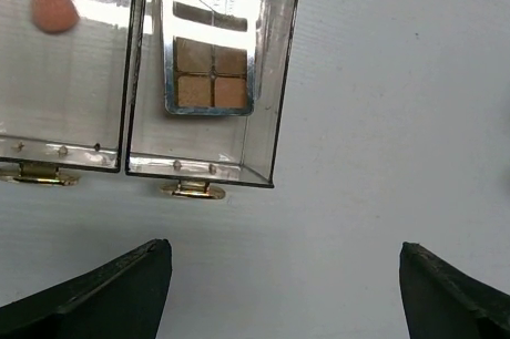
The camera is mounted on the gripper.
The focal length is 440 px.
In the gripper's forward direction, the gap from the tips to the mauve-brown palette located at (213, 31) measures 0.147 m.
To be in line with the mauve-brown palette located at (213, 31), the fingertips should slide 0.044 m left.
